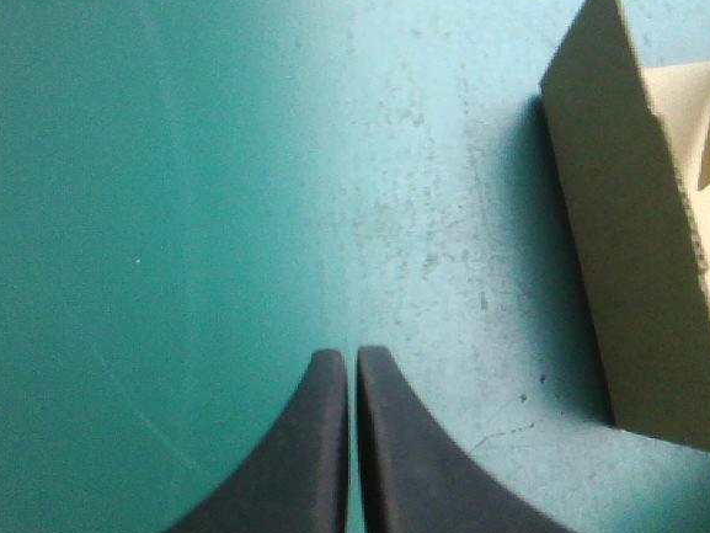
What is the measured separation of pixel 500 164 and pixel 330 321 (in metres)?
0.12

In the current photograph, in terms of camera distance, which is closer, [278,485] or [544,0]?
[278,485]

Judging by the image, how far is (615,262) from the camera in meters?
0.27

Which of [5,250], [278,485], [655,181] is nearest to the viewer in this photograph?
[278,485]

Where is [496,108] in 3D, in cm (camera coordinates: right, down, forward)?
(7.6, -8.4, 32.3)

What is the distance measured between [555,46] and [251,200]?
0.606ft

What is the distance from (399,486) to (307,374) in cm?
3.5

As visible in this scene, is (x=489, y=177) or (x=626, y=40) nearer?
(x=626, y=40)

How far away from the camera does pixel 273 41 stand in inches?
13.02

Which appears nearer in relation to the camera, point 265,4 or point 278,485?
point 278,485

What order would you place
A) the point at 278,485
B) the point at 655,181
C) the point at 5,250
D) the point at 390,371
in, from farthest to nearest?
the point at 5,250 > the point at 655,181 > the point at 390,371 > the point at 278,485

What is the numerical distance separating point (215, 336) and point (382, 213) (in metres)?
0.10

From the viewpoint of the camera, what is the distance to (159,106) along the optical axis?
12.75 inches

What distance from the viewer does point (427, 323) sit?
0.30 meters

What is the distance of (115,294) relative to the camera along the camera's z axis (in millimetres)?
305

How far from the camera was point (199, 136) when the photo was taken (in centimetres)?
32.1

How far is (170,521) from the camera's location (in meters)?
0.28

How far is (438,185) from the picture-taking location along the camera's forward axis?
1.037 ft

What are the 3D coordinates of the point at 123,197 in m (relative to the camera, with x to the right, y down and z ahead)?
(-0.121, -0.036, 0.315)

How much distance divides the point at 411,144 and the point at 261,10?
115 millimetres

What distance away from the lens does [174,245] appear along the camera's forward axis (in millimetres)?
310

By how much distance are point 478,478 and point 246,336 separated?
23.7cm

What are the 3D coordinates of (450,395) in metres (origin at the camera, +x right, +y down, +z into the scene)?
(0.046, 0.062, 0.297)
